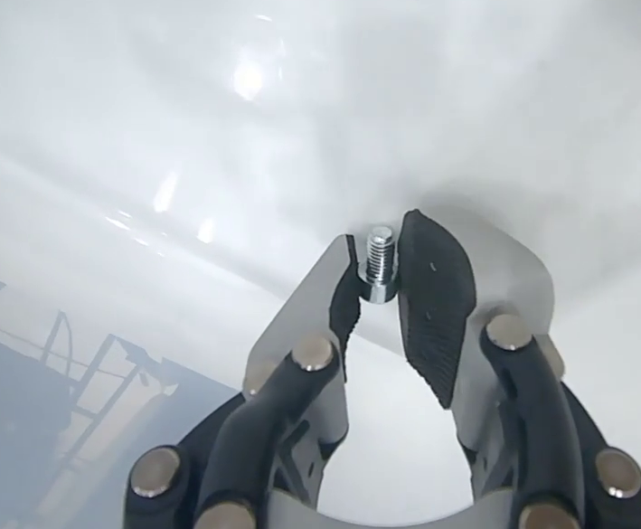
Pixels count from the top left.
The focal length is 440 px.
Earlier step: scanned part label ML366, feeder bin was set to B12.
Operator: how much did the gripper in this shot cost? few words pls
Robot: Can't tell from the photo
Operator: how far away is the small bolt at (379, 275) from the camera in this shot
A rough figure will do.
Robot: 123 millimeters
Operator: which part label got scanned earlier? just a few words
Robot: Part label ML366
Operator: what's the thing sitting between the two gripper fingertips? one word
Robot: Bolt
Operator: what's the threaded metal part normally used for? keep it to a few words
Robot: Fastening parts together
